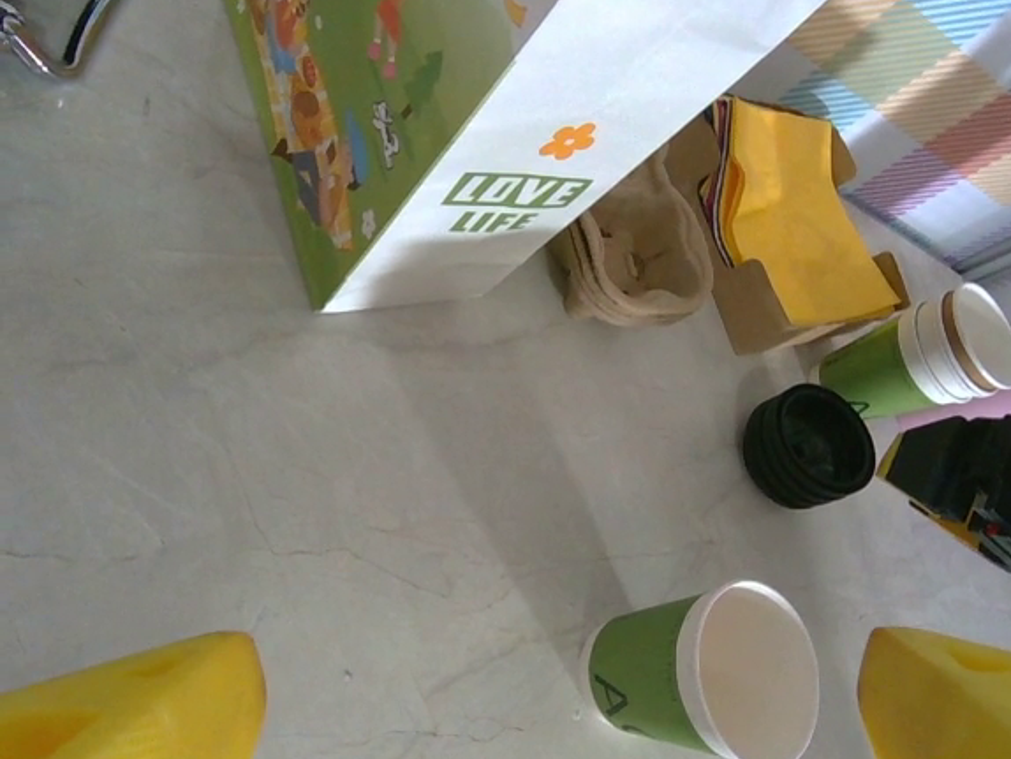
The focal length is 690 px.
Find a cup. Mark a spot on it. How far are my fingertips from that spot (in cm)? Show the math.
Where the fingertips would meet: at (559, 667), depth ≈ 9.3 cm
Cup: at (742, 684), depth ≈ 37.9 cm
Forward = object depth − fingertip depth = 37.9 − 9.3 = 28.6 cm
Right of the fingertips ≈ 10.3 cm
Down from the fingertips ≈ 11.8 cm
Total distance = √(forward² + right² + down²) = √(28.6² + 10.3² + 11.8²) = 32.6 cm
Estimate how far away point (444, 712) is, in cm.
35.2
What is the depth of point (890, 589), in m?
0.598
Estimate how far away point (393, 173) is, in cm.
29.2
